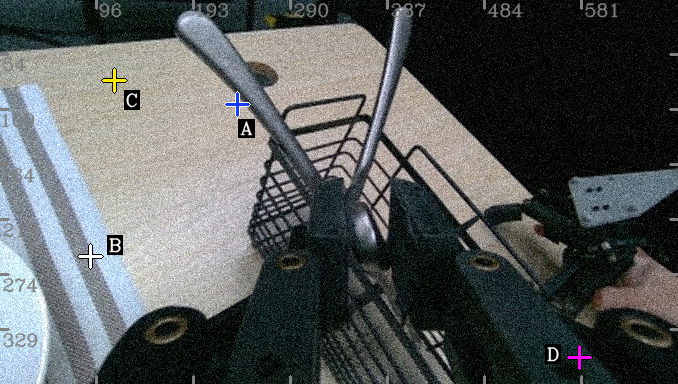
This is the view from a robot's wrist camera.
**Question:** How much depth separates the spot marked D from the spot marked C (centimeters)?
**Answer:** How much farther the spot marked C is than the spot marked D from the camera: 30.6cm.

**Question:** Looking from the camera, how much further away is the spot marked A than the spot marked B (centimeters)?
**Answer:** The extra depth of the spot marked A over the spot marked B is 13.9cm.

